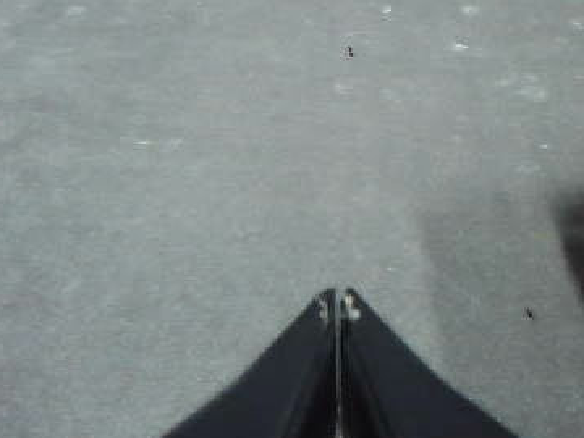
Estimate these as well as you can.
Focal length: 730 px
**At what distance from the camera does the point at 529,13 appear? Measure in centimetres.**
55.1

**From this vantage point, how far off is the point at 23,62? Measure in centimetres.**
48.8

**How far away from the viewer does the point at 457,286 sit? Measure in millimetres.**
310

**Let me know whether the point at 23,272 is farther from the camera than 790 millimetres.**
nope

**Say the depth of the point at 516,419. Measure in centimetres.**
25.6

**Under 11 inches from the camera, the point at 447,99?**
nope

